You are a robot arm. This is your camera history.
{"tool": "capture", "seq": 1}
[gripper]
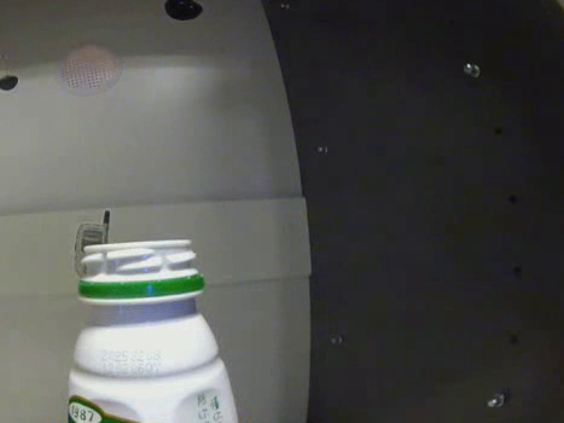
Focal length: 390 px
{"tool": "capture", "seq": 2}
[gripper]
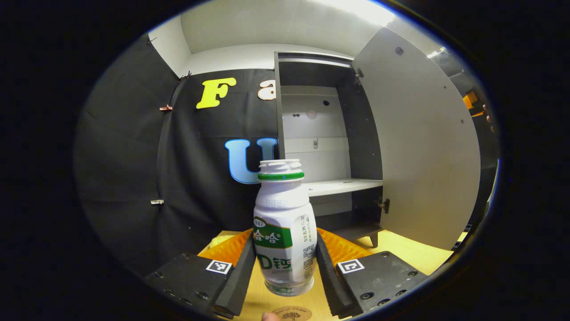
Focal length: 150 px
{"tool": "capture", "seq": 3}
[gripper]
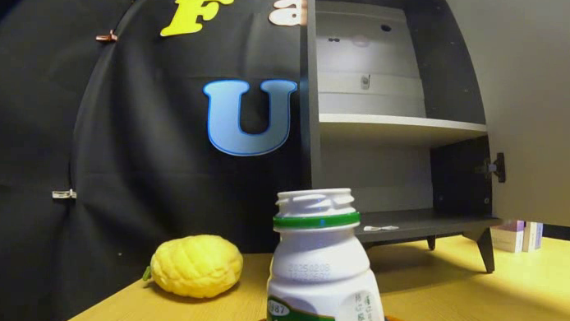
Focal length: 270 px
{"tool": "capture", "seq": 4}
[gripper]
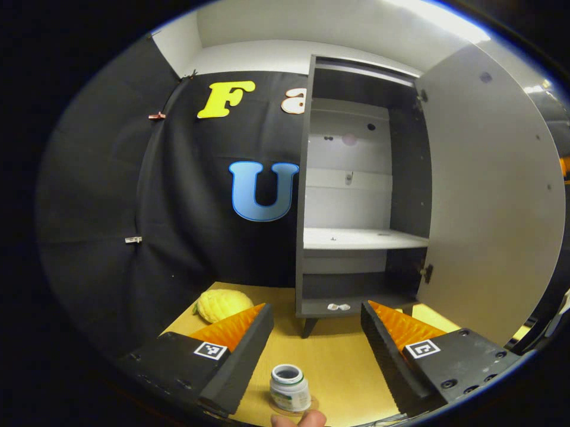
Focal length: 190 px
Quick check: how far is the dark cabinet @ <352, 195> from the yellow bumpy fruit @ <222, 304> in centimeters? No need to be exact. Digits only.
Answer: 62
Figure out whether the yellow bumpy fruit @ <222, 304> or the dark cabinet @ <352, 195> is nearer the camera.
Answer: yellow bumpy fruit
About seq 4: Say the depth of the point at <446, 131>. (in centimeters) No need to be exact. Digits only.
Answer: 31
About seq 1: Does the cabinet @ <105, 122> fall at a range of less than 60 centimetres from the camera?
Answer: yes
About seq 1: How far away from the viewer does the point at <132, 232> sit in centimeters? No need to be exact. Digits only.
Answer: 29
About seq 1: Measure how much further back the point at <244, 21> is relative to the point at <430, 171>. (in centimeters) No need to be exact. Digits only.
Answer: 18
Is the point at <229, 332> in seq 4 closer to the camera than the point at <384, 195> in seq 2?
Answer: yes
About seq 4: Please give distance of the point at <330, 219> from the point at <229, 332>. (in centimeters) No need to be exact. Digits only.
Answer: 63
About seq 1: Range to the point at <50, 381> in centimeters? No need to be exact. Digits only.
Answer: 25
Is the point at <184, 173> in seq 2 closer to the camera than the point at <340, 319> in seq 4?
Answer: no
